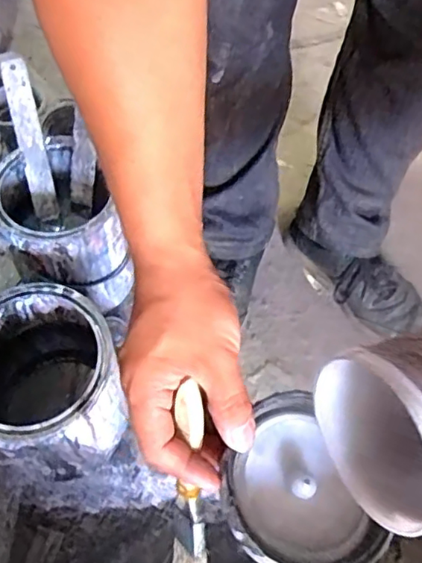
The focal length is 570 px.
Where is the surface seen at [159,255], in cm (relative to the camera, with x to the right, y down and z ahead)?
(-3.0, -1.5, 32.3)

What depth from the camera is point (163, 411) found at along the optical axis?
1.059ft

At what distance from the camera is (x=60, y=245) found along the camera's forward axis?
65.0 centimetres

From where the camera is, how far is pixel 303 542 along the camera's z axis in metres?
0.338

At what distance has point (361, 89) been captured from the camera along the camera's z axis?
2.024ft

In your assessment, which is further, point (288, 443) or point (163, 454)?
point (288, 443)

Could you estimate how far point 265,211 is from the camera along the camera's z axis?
77.6 centimetres

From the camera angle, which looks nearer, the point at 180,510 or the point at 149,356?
the point at 149,356

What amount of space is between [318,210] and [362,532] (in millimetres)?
506

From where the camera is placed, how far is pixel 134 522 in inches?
35.31

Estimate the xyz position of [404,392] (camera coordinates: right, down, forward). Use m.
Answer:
(0.090, 0.051, 0.277)

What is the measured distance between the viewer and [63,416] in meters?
0.546

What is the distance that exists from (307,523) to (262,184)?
0.507 metres

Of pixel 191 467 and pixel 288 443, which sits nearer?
pixel 191 467

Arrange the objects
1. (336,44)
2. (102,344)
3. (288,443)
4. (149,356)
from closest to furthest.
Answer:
(149,356)
(288,443)
(102,344)
(336,44)

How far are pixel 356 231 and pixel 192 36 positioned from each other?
0.484m

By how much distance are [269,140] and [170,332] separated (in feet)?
1.445

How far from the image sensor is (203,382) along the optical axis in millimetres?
320

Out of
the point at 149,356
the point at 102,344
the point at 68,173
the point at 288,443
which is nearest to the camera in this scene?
the point at 149,356

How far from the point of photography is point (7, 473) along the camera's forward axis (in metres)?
0.707

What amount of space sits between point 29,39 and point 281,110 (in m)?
0.739

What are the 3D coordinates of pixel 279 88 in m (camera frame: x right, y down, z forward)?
(0.076, -0.217, 0.630)

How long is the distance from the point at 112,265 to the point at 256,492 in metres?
0.448
